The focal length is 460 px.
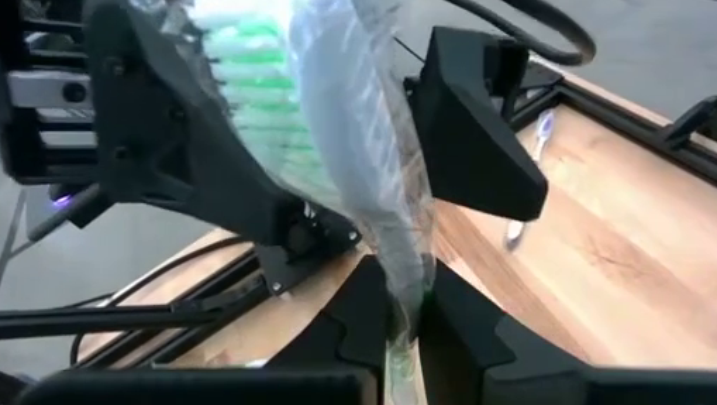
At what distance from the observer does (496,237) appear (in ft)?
1.590

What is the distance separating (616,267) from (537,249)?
71 millimetres

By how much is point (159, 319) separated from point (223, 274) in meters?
0.098

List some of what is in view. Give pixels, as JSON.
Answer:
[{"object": "green wrapped toothbrush", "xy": [328, 140]}]

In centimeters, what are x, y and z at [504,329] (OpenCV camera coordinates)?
(2.2, 1.9, 7.0)

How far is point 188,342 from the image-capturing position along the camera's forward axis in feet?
1.802

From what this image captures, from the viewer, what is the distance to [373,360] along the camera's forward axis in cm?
6.1

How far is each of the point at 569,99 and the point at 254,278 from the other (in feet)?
1.455

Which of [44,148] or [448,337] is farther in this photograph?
[44,148]

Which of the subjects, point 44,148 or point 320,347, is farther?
point 44,148

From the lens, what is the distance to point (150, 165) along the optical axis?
0.436 ft

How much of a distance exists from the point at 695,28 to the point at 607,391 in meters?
2.238

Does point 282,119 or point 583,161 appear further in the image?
point 583,161

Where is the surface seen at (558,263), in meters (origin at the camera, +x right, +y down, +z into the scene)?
(0.192, 0.058, 0.439)

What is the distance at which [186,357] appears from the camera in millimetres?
545

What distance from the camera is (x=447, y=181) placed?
14.5cm

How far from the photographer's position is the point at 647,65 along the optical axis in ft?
5.631

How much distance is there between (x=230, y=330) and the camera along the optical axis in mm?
546
